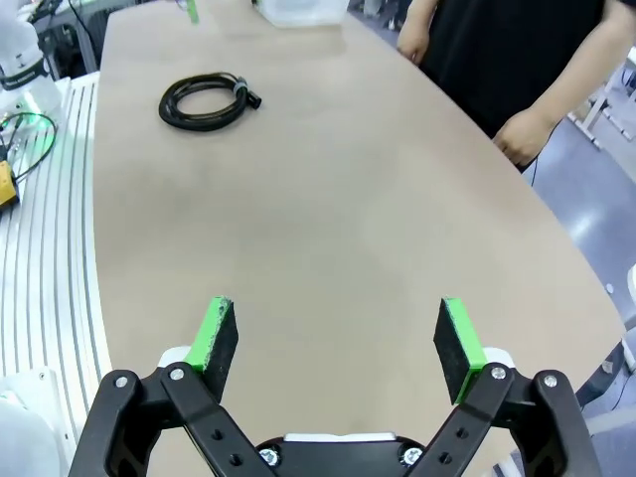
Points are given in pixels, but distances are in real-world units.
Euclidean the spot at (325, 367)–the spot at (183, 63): 578 millimetres.
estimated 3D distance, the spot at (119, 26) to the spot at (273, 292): 818 millimetres.
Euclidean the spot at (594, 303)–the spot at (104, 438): 531 millimetres.
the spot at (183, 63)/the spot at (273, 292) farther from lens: The spot at (183, 63).
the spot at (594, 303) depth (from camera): 382 millimetres.
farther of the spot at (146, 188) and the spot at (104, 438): The spot at (146, 188).
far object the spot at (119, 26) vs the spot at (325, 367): The spot at (119, 26).
